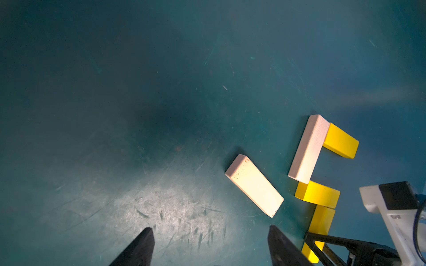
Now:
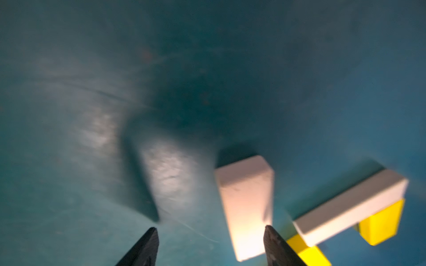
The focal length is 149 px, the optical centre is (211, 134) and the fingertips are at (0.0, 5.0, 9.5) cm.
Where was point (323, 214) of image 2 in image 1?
[297, 160]
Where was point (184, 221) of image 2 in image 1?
[228, 210]
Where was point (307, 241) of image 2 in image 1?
[302, 180]
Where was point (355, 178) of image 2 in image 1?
[300, 131]
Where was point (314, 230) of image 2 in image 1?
[298, 172]
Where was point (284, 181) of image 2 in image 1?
[262, 157]
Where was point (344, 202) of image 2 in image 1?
[302, 146]
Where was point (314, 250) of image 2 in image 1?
[315, 185]
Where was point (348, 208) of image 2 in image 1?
[305, 148]
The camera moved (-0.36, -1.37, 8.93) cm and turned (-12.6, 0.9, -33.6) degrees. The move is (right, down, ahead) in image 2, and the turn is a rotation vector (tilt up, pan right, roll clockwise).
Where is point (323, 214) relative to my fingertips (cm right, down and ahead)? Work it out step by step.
Match in image 1: (297, 160)
Lens distortion: small
With the camera's turn undone = (297, 160) rotated by (12.6, -0.9, 33.6) degrees = (272, 169)
Disparity in x = 272 - 323 = -51 px
Pixels from centre = 272 - 211 = 61 px
Depth = (focal length * move right - pixels from centre * move ahead) / disparity = (149 * (-0.36) - 61 * 8.93) / (-51) = (-53.64 - 544.73) / (-51) = -598.37 / (-51) = 11.7 cm
Right of the camera ~ 8.8 cm
Down from the camera ~ 5.9 cm
Offset = (right, down, depth) - fingertips = (8.8, 5.9, 11.7) - (0.0, 5.0, 9.5) = (8.8, 0.9, 2.2) cm
Between the fingers? no
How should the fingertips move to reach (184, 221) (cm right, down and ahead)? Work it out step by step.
Match in image 1: (228, 210)
Lens distortion: small
With the camera's turn undone = (228, 210) rotated by (12.6, -0.9, 33.6) degrees = (192, 170)
Disparity in y = 170 - 221 = -51 px
Pixels from centre = 170 - 134 = 36 px
Depth = (focal length * move down - pixels from centre * move ahead) / disparity = (149 * (-1.37) - 36 * 8.93) / (-51) = (-204.13 - 321.48) / (-51) = -525.61 / (-51) = 10.3 cm
Right of the camera ~ -1.9 cm
Down from the camera ~ 5.6 cm
Offset = (right, down, depth) - fingertips = (-1.9, 5.6, 10.3) - (0.0, 5.0, 9.5) = (-1.9, 0.6, 0.8) cm
Between the fingers? yes
